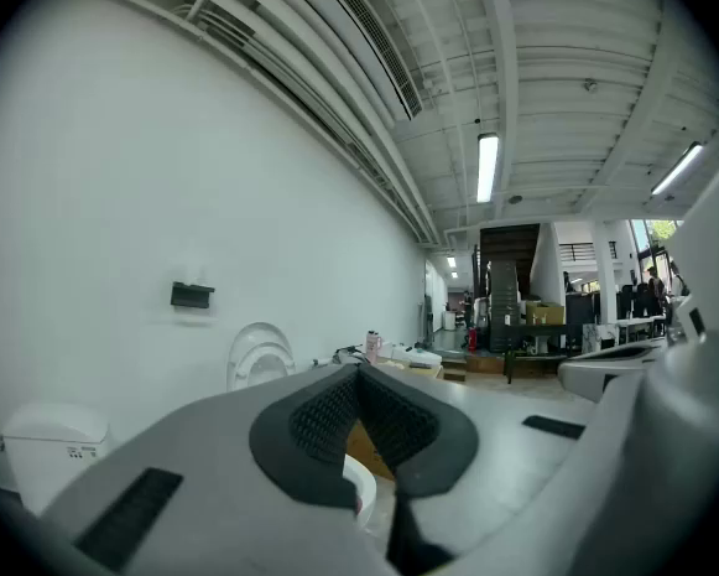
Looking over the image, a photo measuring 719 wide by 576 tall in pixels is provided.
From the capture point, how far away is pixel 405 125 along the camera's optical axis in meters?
1.546

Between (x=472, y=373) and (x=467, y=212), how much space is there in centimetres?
266.1

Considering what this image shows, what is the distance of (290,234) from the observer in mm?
1171

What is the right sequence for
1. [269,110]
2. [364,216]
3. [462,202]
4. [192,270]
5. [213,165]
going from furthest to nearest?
1. [462,202]
2. [364,216]
3. [269,110]
4. [213,165]
5. [192,270]

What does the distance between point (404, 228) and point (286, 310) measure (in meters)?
2.772

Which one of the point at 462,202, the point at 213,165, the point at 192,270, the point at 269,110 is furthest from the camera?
the point at 462,202

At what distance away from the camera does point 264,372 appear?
78.3cm

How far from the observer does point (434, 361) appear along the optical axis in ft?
7.353

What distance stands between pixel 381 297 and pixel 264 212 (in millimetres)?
1686

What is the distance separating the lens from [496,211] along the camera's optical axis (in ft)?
8.603

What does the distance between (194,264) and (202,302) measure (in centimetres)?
18.9

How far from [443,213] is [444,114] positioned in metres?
2.043

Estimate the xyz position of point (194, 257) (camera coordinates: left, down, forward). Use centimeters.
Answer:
(76.2, -13.1, 68.3)

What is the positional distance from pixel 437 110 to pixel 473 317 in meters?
3.765

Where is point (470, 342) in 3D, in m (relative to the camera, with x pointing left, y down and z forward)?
(-2.103, 1.056, 3.204)

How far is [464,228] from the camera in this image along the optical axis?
3166 millimetres

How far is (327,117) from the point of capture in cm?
122.4

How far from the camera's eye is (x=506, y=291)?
2786 mm

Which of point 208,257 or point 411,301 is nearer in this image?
point 208,257

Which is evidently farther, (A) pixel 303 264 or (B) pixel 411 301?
(B) pixel 411 301

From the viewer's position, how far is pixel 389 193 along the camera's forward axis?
2375mm

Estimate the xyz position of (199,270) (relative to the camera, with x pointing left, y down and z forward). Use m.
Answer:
(0.687, -0.064, 0.651)

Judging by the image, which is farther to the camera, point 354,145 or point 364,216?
point 364,216
